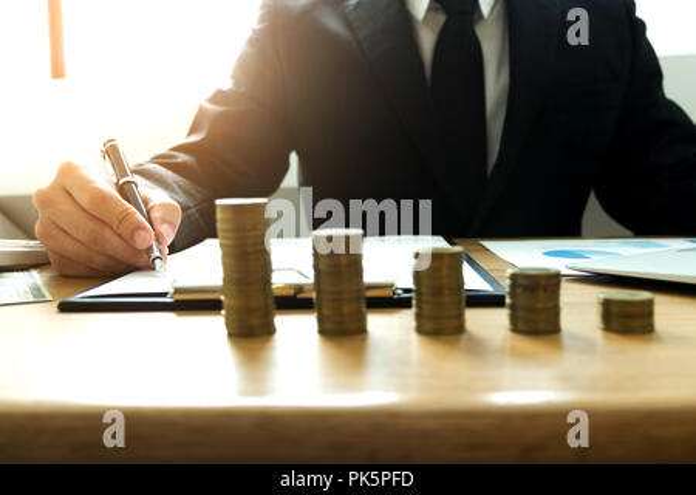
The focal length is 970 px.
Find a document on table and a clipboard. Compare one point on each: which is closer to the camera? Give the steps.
Document on table: at (283, 265), depth ≈ 56.9 cm
Clipboard: at (280, 299), depth ≈ 49.8 cm
Compare the depths: 49.8 < 56.9
Closer: clipboard
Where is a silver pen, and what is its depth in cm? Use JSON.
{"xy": [130, 192], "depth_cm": 61.0}
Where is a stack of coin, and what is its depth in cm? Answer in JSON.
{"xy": [245, 266], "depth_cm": 44.5}
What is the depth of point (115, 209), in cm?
56.8
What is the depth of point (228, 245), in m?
0.44
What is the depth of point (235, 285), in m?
0.45
